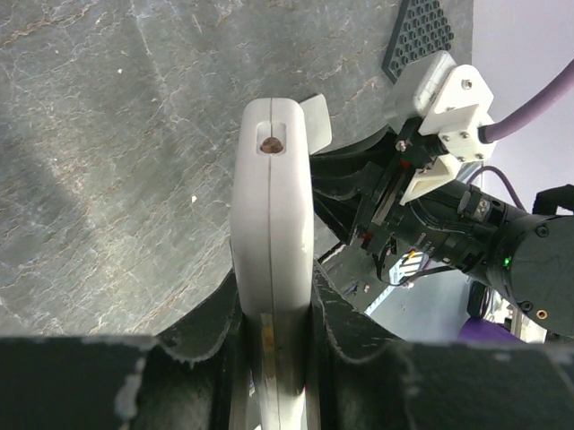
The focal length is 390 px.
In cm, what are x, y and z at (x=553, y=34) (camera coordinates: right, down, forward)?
(41.0, -27.8, 59.1)

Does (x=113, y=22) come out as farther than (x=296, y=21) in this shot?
No

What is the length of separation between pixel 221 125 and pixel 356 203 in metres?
0.115

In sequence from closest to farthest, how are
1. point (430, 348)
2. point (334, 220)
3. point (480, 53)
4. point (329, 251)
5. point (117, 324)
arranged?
1. point (430, 348)
2. point (117, 324)
3. point (334, 220)
4. point (329, 251)
5. point (480, 53)

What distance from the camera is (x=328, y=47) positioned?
36.1cm

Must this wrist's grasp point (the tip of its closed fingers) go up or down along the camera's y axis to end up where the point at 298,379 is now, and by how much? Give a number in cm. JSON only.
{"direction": "down", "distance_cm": 2.4}

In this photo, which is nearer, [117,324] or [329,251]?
[117,324]

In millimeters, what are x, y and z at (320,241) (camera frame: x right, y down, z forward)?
(35, 28, 408)

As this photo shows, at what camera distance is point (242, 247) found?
7.4 centimetres

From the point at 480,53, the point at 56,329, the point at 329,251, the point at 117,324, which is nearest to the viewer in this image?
the point at 56,329

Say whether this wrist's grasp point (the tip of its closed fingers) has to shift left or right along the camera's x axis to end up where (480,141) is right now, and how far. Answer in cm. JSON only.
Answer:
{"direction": "right", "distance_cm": 9.9}

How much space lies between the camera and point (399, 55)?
17.19 inches

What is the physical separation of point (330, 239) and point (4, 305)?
0.295m

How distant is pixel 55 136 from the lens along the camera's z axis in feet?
0.680

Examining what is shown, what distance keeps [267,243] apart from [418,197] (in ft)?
0.660

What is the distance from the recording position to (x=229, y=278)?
11.7 cm

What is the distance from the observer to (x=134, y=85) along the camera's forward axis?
234 mm

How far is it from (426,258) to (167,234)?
1.498 ft

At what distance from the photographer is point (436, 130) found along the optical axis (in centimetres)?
19.1

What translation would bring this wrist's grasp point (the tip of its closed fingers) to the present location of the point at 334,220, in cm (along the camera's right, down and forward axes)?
(4.3, -1.5, 17.4)

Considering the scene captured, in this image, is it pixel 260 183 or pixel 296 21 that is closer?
pixel 260 183

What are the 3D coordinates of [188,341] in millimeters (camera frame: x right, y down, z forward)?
(-18, 24, 72)

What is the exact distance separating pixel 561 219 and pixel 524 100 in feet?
1.878

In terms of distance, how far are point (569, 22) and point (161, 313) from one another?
0.691 metres

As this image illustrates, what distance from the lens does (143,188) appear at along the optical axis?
25.0cm

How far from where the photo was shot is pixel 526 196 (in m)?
0.730

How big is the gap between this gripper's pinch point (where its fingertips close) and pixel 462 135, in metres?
0.114
